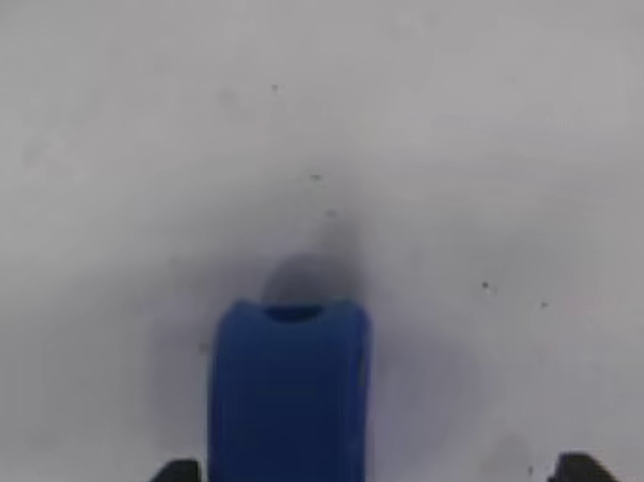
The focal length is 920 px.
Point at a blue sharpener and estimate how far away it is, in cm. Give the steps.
Pixel: (290, 364)
Edge pixels: (209, 469), (363, 471)
Apparent span = √((363 - 209)² + (471 - 469)²) = 154 px
Actual span ≈ 1.9 cm
Distance = focal length · actual span / apparent span = 920 · 1.9 / 154 = 11.4 cm
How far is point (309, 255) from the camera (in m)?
0.136
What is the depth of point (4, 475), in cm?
14.6
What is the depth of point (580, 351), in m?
0.141
